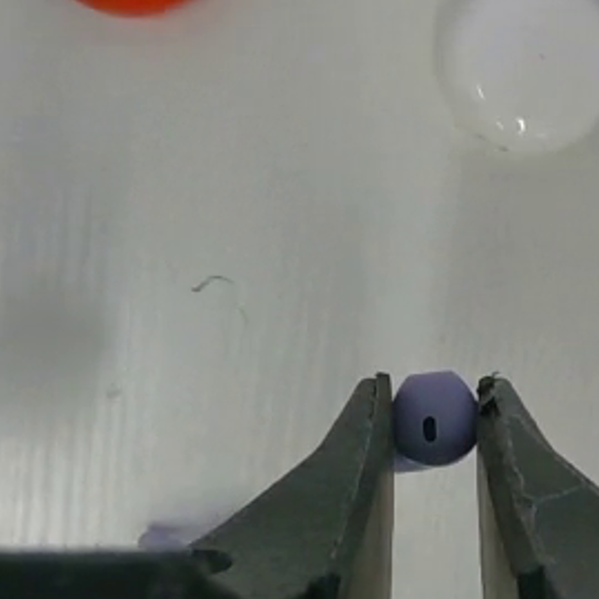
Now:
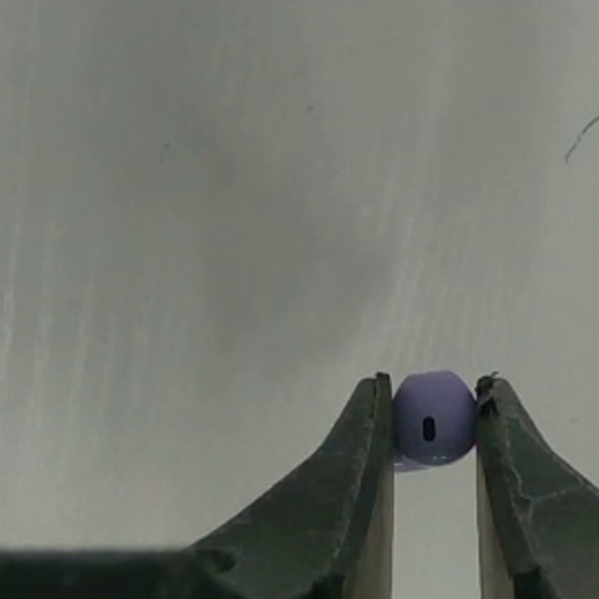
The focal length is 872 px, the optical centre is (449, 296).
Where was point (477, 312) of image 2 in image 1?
[596, 460]
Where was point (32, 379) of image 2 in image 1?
hidden
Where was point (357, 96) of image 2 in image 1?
[497, 311]
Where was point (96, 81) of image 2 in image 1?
[341, 308]
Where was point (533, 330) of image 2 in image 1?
out of view
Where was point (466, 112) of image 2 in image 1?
[574, 318]
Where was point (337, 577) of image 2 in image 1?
on the gripper
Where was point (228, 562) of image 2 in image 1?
on the gripper
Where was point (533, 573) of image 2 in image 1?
on the gripper
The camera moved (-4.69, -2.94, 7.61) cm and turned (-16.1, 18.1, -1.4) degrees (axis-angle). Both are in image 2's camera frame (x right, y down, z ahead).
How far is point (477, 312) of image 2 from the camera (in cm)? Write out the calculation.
Match in image 1: (596, 460)
Lens distortion: small
Corrected for the turn = (596, 460) rotated by (16.1, -18.1, 1.4) degrees = (315, 211)
Shift in x = 315 - 477 = -162 px
Pixels from centre = 315 - 449 = -134 px
Depth = (focal length × move right - pixels from centre × move ahead) / shift = (872 × (-4.69) - (-134) × 7.61) / (-162) = (-4089.68 - (-1019.74)) / (-162) = -3069.94 / (-162) = 19.0 cm
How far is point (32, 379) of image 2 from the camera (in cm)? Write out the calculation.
Match in image 1: hidden, so can't triangulate
Depth by eye ≈ 15.0 cm
